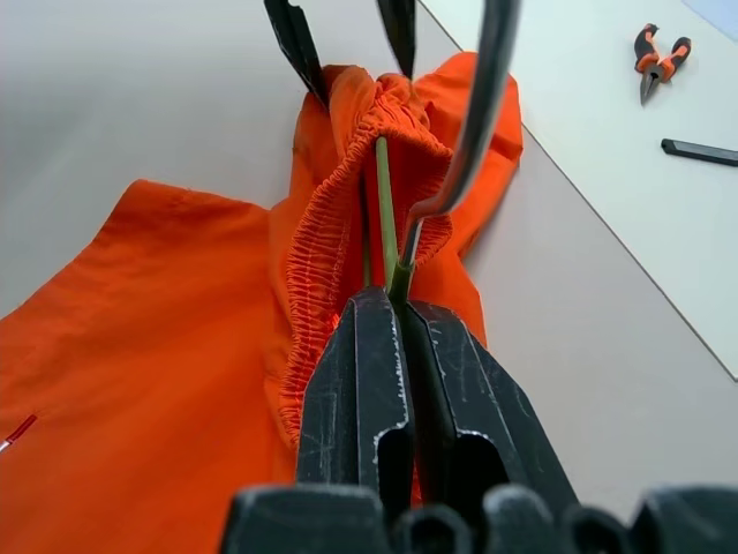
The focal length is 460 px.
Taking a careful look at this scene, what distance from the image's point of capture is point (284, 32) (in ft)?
0.771

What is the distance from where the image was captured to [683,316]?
284 millimetres

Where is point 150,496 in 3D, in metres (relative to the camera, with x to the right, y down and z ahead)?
(-0.085, 0.088, 0.181)

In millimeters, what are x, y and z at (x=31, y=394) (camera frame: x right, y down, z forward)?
(-145, 51, 198)

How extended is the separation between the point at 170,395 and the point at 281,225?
104mm

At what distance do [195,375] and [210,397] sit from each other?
1.3cm

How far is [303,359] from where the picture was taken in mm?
143

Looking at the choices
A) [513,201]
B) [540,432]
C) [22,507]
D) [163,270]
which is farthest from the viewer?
[513,201]

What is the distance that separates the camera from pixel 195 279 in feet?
0.797

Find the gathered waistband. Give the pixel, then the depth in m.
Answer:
(329, 221), 0.135 m

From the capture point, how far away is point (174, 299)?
0.235m

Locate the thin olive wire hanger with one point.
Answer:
(383,196)

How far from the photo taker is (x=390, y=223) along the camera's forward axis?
11.6cm

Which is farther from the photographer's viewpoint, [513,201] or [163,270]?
[513,201]

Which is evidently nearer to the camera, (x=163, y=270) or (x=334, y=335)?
(x=334, y=335)

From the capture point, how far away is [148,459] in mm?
189

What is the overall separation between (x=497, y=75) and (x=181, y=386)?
0.192 meters

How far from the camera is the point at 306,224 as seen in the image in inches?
5.37

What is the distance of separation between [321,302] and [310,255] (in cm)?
1.5
